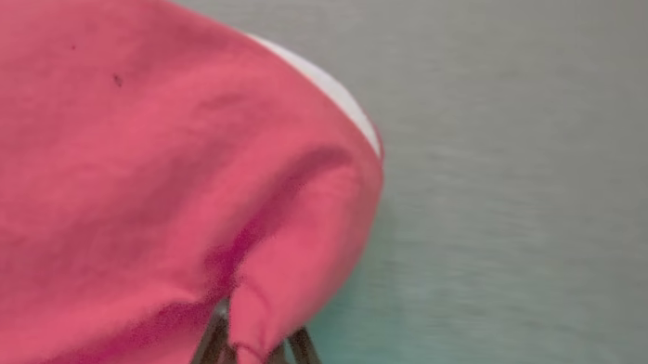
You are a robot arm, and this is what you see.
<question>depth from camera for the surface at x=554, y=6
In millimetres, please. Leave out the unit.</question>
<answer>274</answer>
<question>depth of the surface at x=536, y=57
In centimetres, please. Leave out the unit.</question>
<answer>23.6</answer>
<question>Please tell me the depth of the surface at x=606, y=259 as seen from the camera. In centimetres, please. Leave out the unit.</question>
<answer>16.9</answer>
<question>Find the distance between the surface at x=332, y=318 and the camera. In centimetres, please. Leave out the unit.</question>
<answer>13.5</answer>
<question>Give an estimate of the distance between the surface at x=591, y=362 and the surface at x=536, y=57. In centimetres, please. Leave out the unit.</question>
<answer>14.4</answer>
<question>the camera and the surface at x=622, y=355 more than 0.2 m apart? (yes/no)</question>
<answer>No</answer>
